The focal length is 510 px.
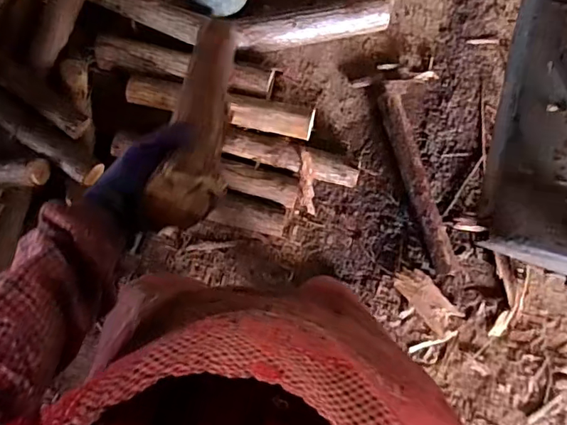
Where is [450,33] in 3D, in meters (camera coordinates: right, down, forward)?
(0.503, -0.544, 1.519)

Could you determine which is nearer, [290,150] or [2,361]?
[2,361]

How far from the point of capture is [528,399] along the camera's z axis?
1.423 meters

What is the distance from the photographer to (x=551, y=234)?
20.26 inches

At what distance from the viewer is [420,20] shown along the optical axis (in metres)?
1.518

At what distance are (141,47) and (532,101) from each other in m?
1.103

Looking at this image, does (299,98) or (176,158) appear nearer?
(176,158)

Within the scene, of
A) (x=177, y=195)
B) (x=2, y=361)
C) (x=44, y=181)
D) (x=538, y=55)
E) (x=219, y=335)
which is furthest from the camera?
(x=44, y=181)

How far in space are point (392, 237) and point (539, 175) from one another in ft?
2.981

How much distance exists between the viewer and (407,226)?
1.419 meters

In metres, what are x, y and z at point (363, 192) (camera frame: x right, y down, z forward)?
(0.221, -0.060, 1.443)

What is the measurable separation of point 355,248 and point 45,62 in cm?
97.9

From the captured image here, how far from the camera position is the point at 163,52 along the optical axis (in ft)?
4.426

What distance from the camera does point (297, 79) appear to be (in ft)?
4.807

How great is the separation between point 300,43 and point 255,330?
123.9 cm

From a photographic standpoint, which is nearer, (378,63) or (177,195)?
(177,195)

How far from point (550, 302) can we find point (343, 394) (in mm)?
1355

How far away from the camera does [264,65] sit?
1380mm

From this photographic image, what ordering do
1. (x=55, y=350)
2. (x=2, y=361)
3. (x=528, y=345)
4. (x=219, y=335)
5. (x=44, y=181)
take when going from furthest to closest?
(x=528, y=345) → (x=44, y=181) → (x=55, y=350) → (x=2, y=361) → (x=219, y=335)

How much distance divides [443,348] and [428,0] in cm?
101.4

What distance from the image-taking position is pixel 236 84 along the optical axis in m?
1.335

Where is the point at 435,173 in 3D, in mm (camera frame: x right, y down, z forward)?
(430, -116, 1466)

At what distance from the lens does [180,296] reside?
0.545 metres
